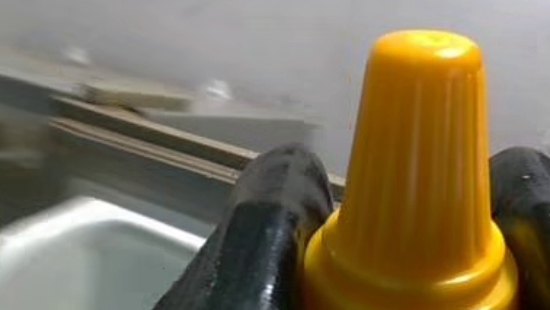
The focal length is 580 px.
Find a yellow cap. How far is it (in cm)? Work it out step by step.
Location: (411, 269)
Endpoints: (309, 248), (505, 248)
Span in pixels = 505 - 309 = 196 px
Physical span ≈ 2.4 cm
Depth = focal length * physical span / span in pixels = 580 * 2.4 / 196 = 7.1 cm
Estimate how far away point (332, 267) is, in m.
0.070
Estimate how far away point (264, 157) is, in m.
0.093
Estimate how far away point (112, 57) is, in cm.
85.2
